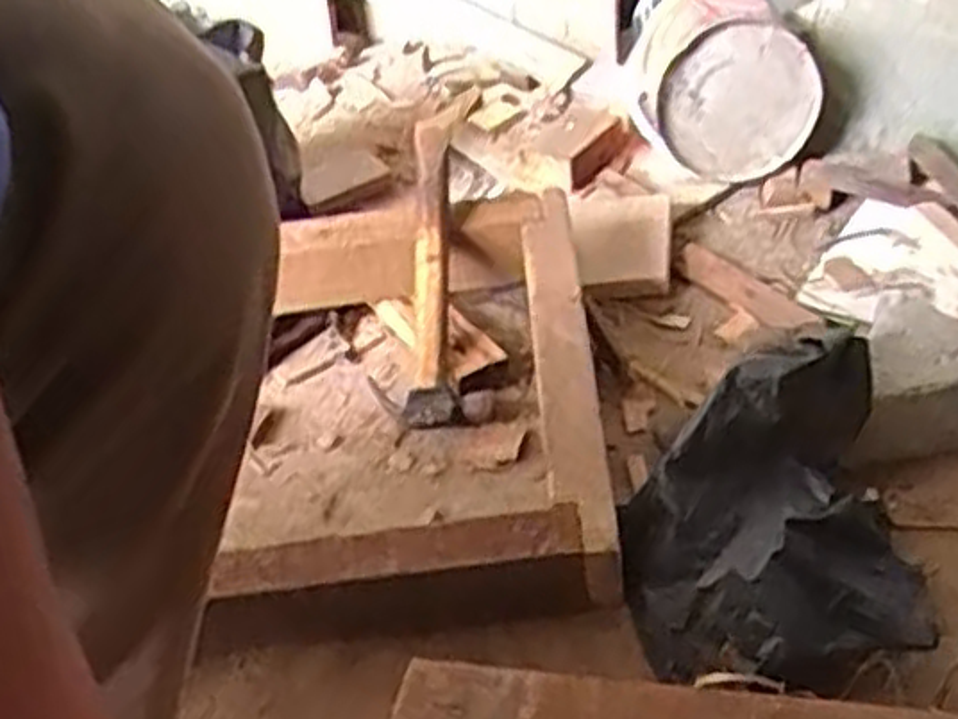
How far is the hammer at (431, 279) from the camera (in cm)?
89.3
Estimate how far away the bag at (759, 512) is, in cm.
70.9
